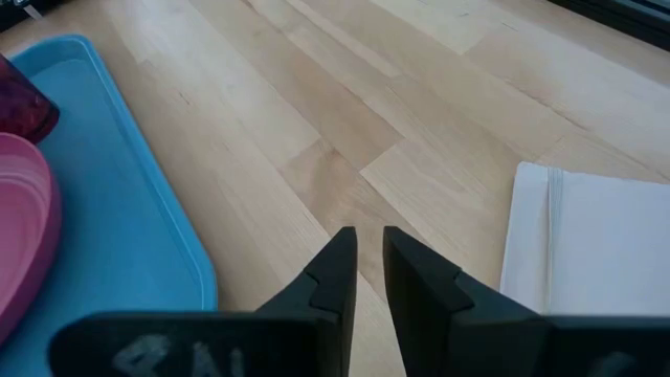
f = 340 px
[request] For a student exercise: find the displacement, in the gripper frame, from the fingertips to the maroon cup @ (21, 100).
[reply] The maroon cup @ (21, 100) is 31.6 centimetres left, 2.2 centimetres up and 23.8 centimetres forward.
